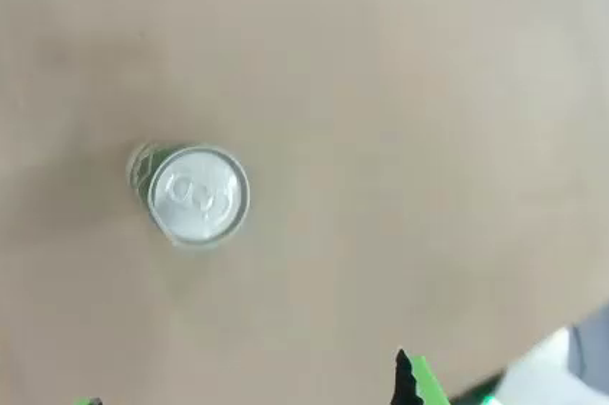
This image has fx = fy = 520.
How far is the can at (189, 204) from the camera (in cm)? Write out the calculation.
Actual size ≈ 5.2 cm
Endpoints: (189, 144), (189, 245)
Apparent size = 245 - 144 = 101 px
Distance from the camera = focal length · actual size / apparent size = 520 · 5.2 / 101 = 26.8 cm
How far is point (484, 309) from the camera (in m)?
0.51
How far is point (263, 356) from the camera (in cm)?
45.0
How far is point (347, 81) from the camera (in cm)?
41.1
